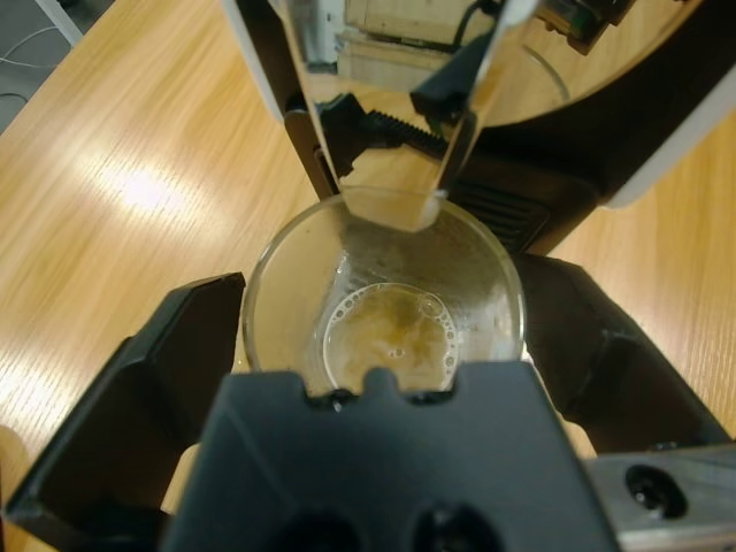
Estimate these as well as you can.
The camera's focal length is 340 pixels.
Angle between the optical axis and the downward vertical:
22 degrees
